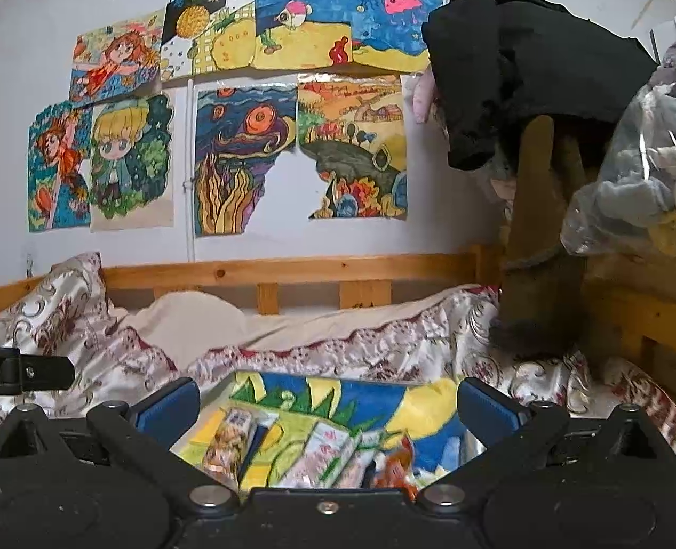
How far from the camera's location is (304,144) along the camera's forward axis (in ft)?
3.086

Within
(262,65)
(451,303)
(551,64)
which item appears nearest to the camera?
(551,64)

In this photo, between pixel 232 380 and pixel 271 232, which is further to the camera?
pixel 271 232

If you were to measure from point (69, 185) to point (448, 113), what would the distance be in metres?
0.991

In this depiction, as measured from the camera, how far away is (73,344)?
2.158ft

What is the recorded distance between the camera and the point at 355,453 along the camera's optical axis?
438 millimetres

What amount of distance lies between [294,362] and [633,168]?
2.123 ft

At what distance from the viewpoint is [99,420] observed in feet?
0.242

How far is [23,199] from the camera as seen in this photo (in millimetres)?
922

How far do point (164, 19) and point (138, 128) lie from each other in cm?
33.2

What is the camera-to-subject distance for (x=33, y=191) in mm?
921

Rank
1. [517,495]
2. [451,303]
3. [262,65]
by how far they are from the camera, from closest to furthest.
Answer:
[517,495], [451,303], [262,65]

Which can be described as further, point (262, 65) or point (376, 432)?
point (262, 65)

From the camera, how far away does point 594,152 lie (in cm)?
50.3

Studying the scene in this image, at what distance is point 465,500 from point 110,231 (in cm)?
110.3

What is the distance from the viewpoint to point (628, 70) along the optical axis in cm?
47.1

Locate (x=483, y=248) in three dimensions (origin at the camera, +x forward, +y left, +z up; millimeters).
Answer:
(900, -344, 62)

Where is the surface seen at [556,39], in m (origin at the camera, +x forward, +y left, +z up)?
(0.496, -0.358, 0.386)

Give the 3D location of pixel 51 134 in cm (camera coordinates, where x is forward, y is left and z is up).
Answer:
(90.2, 84.1, 42.2)

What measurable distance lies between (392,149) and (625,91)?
0.585 meters

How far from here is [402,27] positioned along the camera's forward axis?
0.902 m

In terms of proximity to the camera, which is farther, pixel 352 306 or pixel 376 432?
pixel 352 306

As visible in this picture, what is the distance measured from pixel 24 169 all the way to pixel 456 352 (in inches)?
49.95
